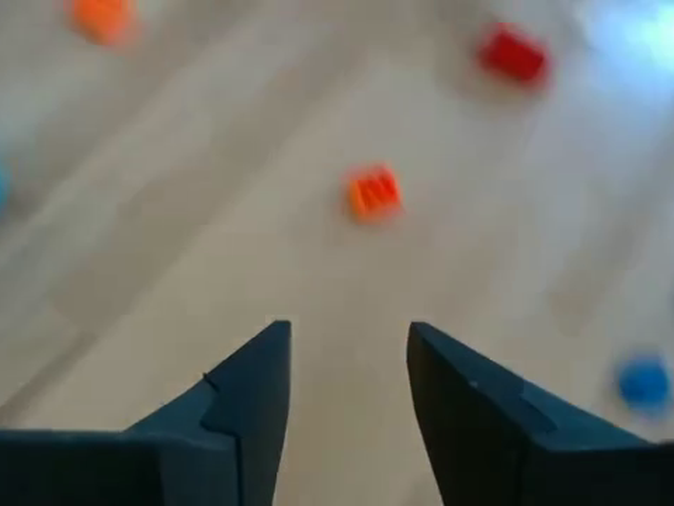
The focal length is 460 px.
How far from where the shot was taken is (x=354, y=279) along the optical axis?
0.353 m

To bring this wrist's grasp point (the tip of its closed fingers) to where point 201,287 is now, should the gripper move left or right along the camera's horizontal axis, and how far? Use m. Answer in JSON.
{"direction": "left", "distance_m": 0.099}

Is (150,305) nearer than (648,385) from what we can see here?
Yes

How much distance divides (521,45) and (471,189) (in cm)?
13.6

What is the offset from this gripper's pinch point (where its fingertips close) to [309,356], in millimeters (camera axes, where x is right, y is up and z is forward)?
(-23, -56, 224)

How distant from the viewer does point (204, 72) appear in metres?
0.346

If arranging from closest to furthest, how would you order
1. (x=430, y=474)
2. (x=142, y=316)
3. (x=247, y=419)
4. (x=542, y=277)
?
(x=247, y=419) → (x=142, y=316) → (x=430, y=474) → (x=542, y=277)

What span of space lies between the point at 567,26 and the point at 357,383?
395mm

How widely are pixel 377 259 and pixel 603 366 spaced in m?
0.221

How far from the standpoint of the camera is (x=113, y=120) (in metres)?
0.321

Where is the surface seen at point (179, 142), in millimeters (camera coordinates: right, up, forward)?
(-118, 82, 332)

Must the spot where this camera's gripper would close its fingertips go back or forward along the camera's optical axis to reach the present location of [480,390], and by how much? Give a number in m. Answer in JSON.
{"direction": "back", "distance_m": 0.039}

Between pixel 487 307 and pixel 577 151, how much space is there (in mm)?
177

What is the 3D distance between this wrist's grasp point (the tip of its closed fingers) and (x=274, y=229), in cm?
24.0

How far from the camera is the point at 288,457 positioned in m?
0.318

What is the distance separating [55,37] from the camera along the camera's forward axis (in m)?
0.318

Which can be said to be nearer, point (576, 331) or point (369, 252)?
point (369, 252)

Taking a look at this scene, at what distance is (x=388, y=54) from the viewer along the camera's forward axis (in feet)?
1.293

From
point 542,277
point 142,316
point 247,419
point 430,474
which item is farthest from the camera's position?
point 542,277

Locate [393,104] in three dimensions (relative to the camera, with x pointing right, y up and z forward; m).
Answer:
(0.047, 0.124, 0.388)

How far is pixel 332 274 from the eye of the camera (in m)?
0.349

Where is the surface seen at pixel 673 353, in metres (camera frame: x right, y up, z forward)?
(0.301, -0.090, 0.428)

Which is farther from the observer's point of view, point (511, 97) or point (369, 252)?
point (511, 97)

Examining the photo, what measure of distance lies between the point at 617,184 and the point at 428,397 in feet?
1.434

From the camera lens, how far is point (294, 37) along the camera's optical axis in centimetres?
37.2

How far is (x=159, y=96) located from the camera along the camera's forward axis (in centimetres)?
33.3

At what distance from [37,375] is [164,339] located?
8.4 centimetres
